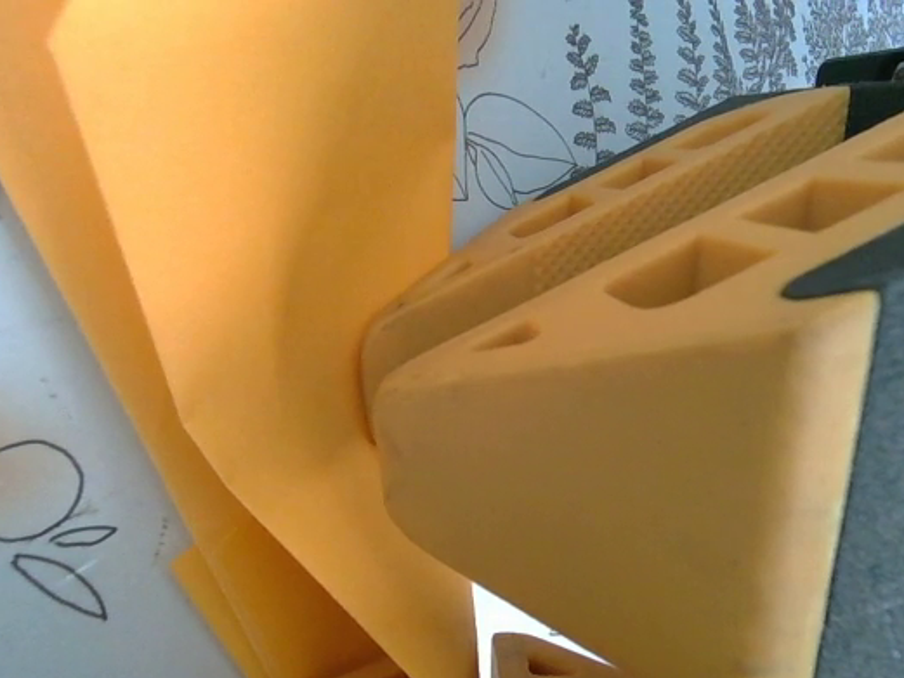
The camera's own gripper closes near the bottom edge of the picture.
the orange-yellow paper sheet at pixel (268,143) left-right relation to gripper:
Left
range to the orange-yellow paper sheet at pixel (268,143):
6.3 centimeters
